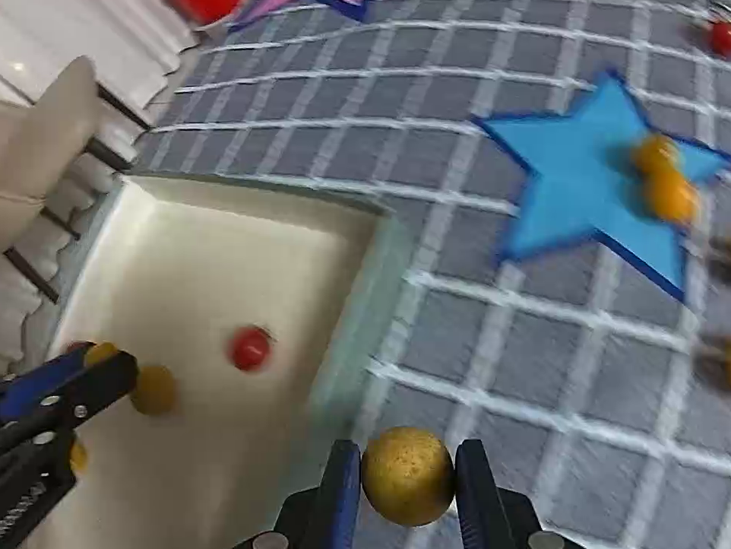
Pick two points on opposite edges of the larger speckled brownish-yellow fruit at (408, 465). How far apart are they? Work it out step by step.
True span ≈ 2.6 cm
Opposite edges: (408, 427), (408, 526)
Span in pixels = 526 - 427 = 99 px
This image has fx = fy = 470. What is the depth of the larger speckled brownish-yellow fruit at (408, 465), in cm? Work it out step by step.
Depth = focal length * true span / span in pixels = 470 * 2.6 / 99 = 12.3 cm
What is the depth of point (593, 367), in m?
0.169
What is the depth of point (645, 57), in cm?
19.9
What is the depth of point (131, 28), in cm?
111.5
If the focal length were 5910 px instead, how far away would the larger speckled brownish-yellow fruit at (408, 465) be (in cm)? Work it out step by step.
Depth = focal length * true span / span in pixels = 5910 * 2.6 / 99 = 155.2 cm
